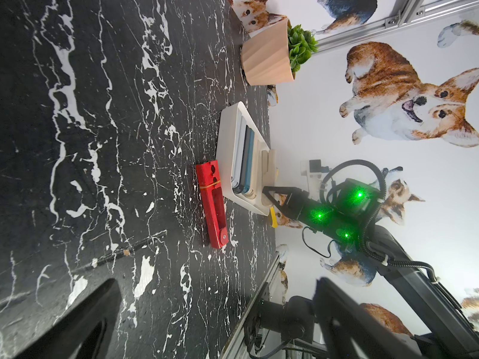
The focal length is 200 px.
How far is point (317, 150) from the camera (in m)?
0.752
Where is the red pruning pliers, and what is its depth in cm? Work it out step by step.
Location: (213, 205)
Opposite edges: (206, 162), (219, 248)
Size in pixels = √((219 − 206)² + (248 − 162)²) = 87 px
Physical size ≈ 14.0 cm
Depth = focal length × physical size / size in pixels = 200 × 14.0 / 87 = 32.2 cm
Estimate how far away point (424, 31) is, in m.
0.588
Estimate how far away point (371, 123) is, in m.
0.671
